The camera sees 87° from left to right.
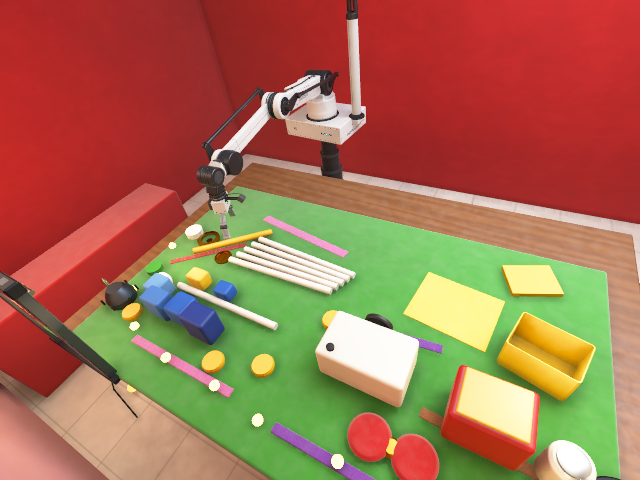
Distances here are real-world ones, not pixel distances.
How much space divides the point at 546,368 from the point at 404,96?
7.057 ft

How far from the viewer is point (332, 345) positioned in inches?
37.32

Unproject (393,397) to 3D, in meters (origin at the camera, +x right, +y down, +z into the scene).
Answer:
(0.197, 0.422, 0.898)

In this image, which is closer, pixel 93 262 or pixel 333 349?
pixel 333 349

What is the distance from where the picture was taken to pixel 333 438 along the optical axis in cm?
90.3

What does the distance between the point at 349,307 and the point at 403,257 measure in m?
0.32

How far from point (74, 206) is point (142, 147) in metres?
0.67

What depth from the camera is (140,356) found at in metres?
1.16

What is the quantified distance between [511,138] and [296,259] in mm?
1894

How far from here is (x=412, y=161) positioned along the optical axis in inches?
110.98

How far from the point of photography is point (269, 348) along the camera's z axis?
1.12 m

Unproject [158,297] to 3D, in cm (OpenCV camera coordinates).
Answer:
(-57.8, 20.6, 120.0)

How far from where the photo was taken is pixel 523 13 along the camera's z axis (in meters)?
1.88

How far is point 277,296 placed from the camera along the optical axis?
50.35 inches

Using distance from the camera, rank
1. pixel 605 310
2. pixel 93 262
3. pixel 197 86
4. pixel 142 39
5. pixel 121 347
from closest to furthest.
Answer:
pixel 605 310
pixel 121 347
pixel 93 262
pixel 142 39
pixel 197 86

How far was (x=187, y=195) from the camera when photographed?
317.6 centimetres

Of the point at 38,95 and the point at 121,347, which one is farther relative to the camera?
the point at 38,95

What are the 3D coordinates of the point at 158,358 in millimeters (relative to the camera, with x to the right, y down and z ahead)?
(-552, 405, 1145)

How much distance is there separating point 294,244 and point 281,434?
29.92 inches

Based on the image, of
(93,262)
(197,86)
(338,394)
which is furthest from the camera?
(197,86)

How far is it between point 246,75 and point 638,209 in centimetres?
319.2

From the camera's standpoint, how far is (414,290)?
48.17 inches

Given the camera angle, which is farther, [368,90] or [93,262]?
[368,90]
